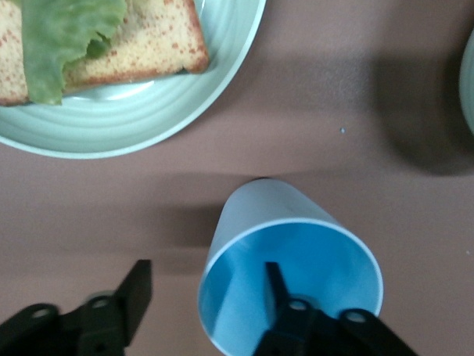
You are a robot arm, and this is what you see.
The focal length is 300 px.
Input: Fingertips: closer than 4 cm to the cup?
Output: No
